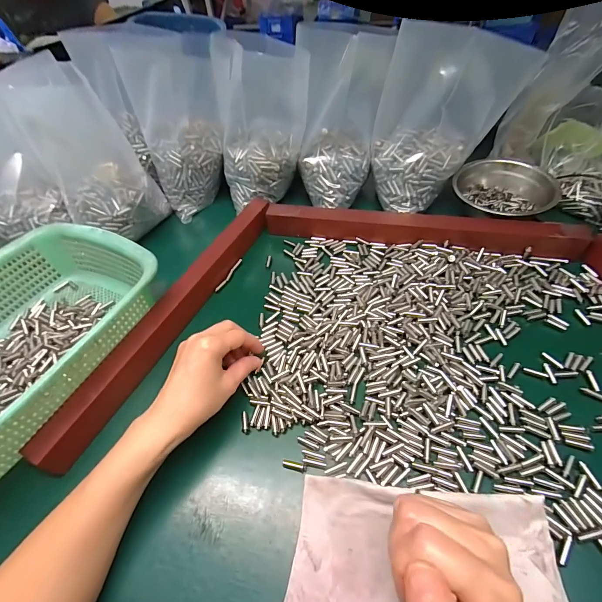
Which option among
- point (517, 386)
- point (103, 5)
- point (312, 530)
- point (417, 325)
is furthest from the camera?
point (103, 5)

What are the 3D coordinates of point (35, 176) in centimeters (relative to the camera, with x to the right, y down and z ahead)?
(-40.0, -18.7, 50.4)

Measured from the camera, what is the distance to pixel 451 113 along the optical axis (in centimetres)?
44.6

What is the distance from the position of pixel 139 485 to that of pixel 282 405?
13.2cm

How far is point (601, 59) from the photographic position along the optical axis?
357 mm

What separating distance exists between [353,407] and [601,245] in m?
0.344

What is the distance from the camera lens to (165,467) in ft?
0.980

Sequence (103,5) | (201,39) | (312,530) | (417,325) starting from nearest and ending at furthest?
(312,530)
(417,325)
(201,39)
(103,5)

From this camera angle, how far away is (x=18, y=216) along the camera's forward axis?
0.457 meters

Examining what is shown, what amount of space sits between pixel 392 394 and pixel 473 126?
0.375m

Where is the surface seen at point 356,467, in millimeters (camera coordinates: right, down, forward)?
(47, 144, 289)

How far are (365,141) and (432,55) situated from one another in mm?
120

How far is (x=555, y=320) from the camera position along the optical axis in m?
0.358

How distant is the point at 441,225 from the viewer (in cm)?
45.1

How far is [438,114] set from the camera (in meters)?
0.408

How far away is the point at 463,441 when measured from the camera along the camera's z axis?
29.4 cm

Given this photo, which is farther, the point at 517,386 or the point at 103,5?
the point at 103,5

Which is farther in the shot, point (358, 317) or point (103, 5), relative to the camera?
point (103, 5)

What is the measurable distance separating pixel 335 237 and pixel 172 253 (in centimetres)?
28.0

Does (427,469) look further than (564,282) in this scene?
No

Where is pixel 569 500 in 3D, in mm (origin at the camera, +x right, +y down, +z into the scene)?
(206, 153, 257)

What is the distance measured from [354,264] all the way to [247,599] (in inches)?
13.77

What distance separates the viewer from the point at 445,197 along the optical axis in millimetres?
528
